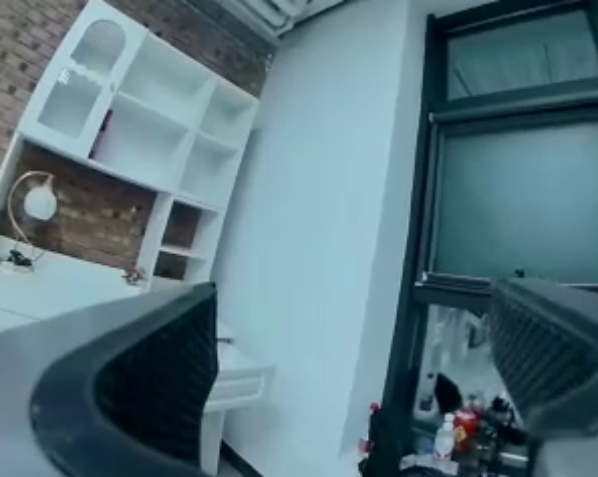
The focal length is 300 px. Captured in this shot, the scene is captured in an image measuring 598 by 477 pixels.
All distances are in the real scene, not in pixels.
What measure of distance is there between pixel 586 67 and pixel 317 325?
5.711 feet

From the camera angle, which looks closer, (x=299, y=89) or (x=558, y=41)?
(x=558, y=41)

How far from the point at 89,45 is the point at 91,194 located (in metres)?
0.744

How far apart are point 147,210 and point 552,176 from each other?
2.045 metres

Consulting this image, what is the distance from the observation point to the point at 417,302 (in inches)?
55.35

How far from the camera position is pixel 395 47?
1234 millimetres

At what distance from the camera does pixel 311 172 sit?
1.514 m

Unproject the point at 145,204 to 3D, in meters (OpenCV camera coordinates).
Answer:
(-0.869, -0.154, 1.716)

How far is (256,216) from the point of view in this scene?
177.9 centimetres

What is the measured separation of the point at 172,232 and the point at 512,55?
220.7 centimetres

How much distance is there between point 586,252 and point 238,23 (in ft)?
8.124

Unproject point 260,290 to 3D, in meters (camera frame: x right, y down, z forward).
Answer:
(-0.194, 0.267, 1.635)

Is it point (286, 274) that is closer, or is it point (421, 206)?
point (421, 206)

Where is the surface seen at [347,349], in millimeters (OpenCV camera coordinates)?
(172, 428, 1199)

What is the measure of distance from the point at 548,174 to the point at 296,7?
1.784 metres

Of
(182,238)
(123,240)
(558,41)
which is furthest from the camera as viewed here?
(182,238)

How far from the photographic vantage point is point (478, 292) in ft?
3.727

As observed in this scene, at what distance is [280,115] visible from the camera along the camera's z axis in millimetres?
1828

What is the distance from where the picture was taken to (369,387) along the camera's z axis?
1.242 meters

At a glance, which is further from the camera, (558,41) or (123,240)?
(123,240)

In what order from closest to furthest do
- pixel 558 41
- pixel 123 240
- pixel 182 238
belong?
pixel 558 41, pixel 123 240, pixel 182 238

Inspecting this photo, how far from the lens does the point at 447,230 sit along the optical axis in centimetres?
132.1

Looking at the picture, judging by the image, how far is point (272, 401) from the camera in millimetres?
1451
